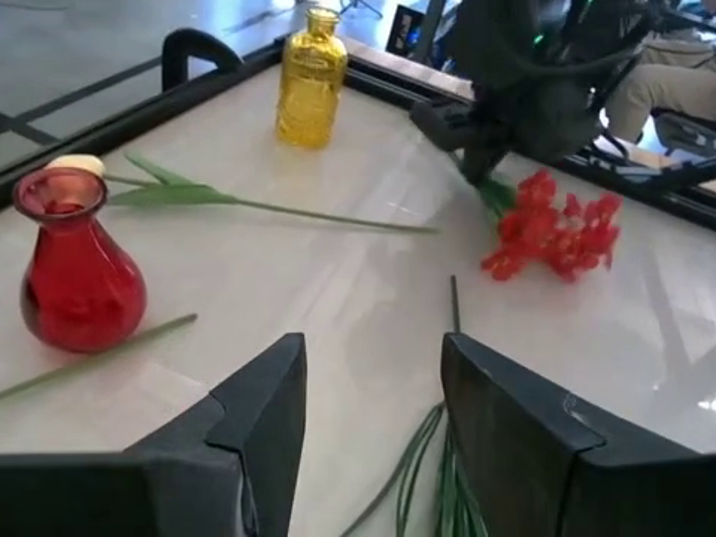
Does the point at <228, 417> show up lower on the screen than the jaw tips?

Yes.

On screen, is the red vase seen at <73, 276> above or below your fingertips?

In the photo, the red vase seen at <73, 276> is above the fingertips.

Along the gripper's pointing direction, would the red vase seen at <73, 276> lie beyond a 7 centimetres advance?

Yes.

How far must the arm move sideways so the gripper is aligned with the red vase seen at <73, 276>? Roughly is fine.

I'd say 15 centimetres left.

